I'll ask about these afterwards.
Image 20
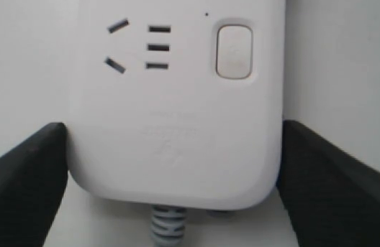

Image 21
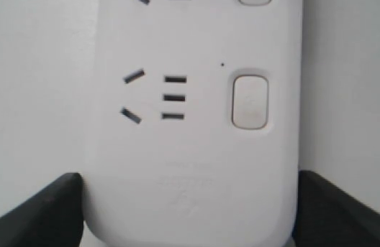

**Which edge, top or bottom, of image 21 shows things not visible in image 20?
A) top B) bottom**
A) top

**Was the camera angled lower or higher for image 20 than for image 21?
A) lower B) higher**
A) lower

